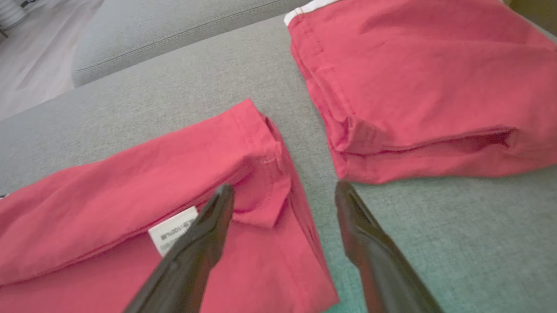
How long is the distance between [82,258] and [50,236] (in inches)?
1.05

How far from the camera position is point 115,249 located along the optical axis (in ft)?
0.477

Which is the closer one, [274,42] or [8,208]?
[8,208]

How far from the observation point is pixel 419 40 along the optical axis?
158mm

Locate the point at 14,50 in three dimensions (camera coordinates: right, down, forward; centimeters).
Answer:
(-198.0, -79.7, 184.0)

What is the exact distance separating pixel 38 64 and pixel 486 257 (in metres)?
2.191

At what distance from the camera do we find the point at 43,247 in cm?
14.2

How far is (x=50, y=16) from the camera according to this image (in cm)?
214.9

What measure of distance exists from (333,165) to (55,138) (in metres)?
0.271

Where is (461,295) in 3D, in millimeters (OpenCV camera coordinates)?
(84, 64, 109)

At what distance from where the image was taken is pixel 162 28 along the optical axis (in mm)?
454

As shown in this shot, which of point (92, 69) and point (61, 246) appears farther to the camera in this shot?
point (92, 69)

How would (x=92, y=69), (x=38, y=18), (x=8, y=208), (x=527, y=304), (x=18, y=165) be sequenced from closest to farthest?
(x=527, y=304) → (x=8, y=208) → (x=18, y=165) → (x=92, y=69) → (x=38, y=18)

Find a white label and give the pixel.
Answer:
(172, 231)

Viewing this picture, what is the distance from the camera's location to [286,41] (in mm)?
265

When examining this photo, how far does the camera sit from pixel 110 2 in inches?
22.66

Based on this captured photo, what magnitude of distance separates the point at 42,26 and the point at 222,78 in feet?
9.097

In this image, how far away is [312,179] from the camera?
0.516ft
